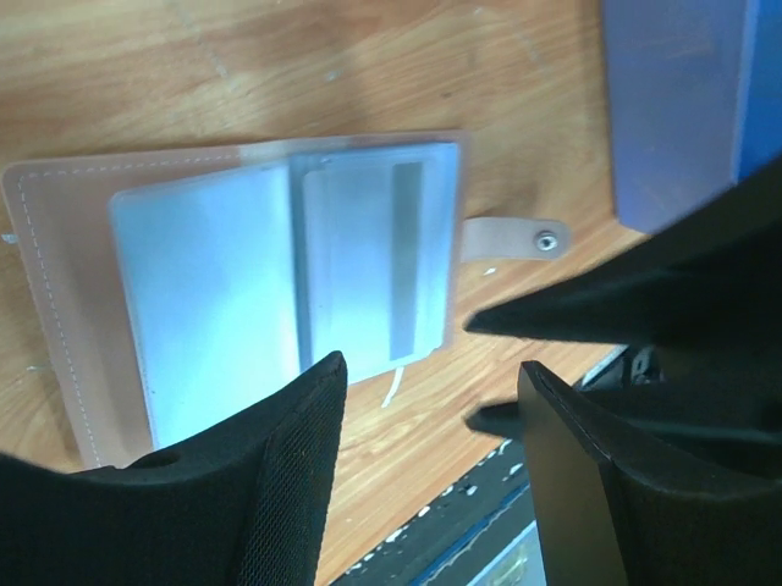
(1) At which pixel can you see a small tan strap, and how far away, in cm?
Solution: (515, 239), 26.6 centimeters
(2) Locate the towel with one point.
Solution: I don't see any towel in this image.
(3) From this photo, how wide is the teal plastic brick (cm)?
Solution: No teal plastic brick in view, so I can't say.
